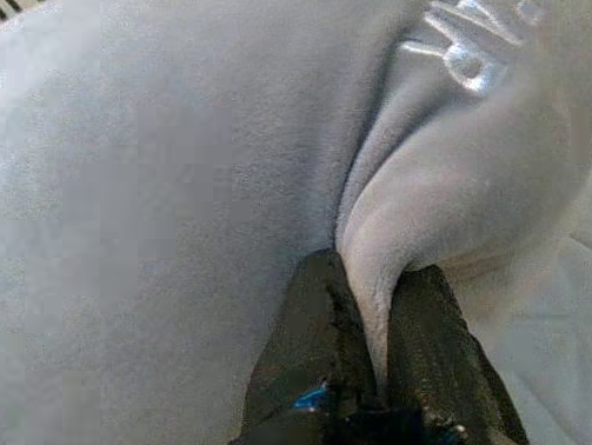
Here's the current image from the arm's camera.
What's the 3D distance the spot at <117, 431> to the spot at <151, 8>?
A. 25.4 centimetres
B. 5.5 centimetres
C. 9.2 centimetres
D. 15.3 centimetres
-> C
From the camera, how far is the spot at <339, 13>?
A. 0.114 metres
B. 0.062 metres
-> A
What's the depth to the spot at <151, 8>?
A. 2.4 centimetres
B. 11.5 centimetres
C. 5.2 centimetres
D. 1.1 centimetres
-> B
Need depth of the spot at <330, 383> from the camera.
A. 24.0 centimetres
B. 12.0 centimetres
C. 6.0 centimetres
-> C
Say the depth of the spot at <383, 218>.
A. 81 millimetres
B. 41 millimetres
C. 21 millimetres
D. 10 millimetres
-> A
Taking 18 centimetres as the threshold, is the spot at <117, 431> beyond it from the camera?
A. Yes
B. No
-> B
